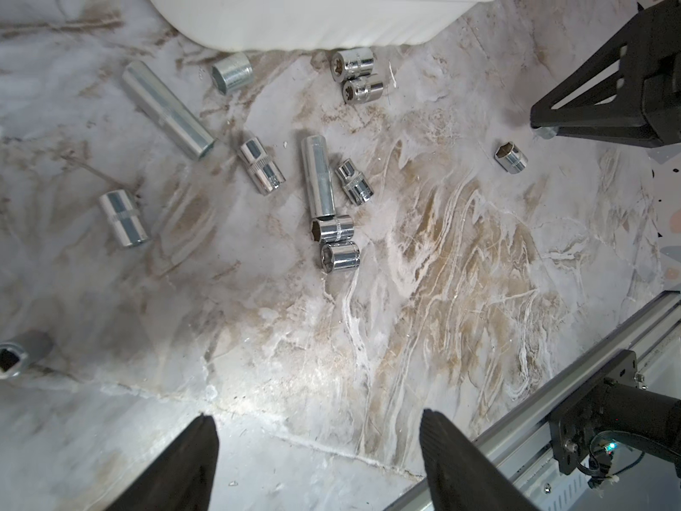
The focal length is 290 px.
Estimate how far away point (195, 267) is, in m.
0.164
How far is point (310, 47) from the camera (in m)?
0.181
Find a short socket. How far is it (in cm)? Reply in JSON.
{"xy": [362, 89], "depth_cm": 19.7}
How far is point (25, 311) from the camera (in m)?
0.133
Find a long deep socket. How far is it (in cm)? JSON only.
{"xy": [314, 146], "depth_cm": 18.0}
